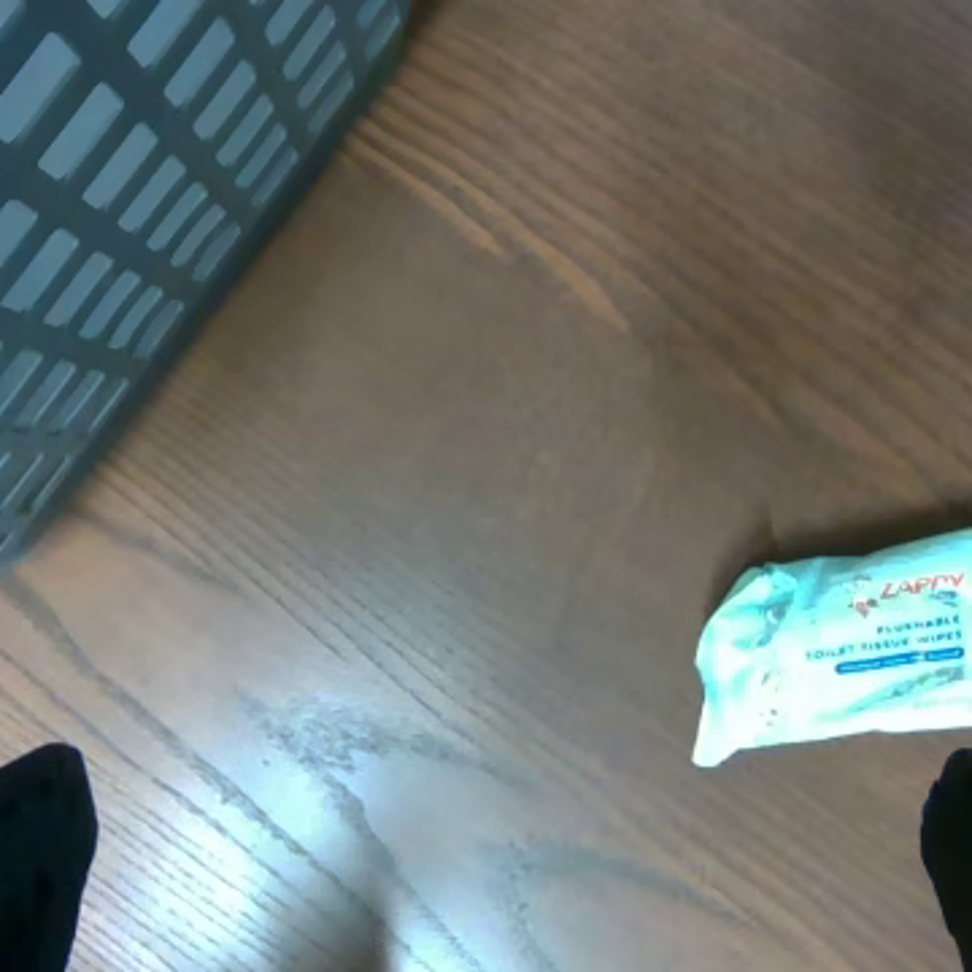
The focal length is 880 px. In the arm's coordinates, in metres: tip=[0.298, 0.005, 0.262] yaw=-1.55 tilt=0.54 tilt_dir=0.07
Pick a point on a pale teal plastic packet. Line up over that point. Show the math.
Pale teal plastic packet: at (854, 643)
Spot straight below the gripper: (518, 624)
Offset right in the picture ~ 0.130 m
Offset up in the picture ~ -0.004 m
Picture right, in the arm's axes = (cos(yaw), sin(yaw)) = (cos(-1.55), sin(-1.55)) = (0.021, -1.000)
Picture up, in the arm's axes = (-sin(yaw), cos(yaw)) = (1.000, 0.021)
Move = offset right * picture right + offset up * picture up = 0.130 * (0.021, -1.000) + (-0.004) * (1.000, 0.021) = (-0.001, -0.130) m
Target = tip + move = (0.298, 0.005) + (-0.001, -0.130) = (0.297, -0.125) m
Distance to move = sqrt((-0.001)**2 + (-0.130)**2) = 0.130 m
Lined up before the move (within 0.02 m)? 0.130 >= 0.02, so no
